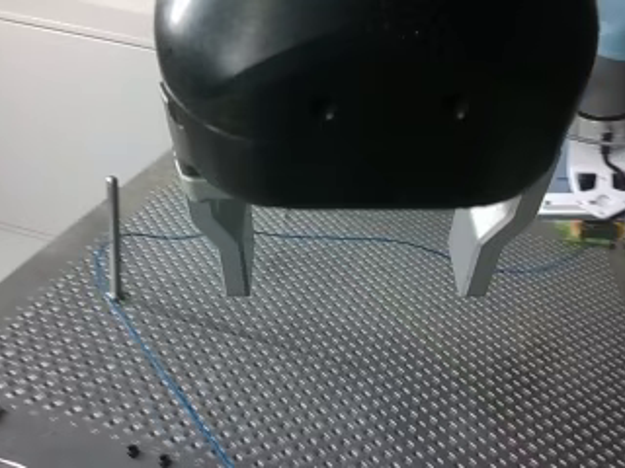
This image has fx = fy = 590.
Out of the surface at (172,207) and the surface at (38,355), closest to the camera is the surface at (38,355).
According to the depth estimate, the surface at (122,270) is seven hundred forty-six millimetres from the camera.
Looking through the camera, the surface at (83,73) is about one thousand six hundred sixteen millimetres away.
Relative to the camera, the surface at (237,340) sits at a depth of six hundred sixty-three millimetres.
